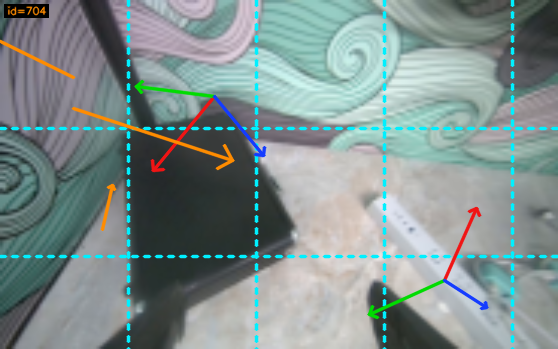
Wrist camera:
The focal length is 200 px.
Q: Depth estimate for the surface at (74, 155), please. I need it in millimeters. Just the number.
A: 308
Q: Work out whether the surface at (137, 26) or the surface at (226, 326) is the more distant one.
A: surface at (137, 26)
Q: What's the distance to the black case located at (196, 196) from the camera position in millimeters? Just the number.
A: 296
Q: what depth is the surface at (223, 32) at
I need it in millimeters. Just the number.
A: 349
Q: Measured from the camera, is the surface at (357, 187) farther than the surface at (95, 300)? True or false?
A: True
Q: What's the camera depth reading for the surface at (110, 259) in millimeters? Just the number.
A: 286
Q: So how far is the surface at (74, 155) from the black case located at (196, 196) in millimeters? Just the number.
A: 207
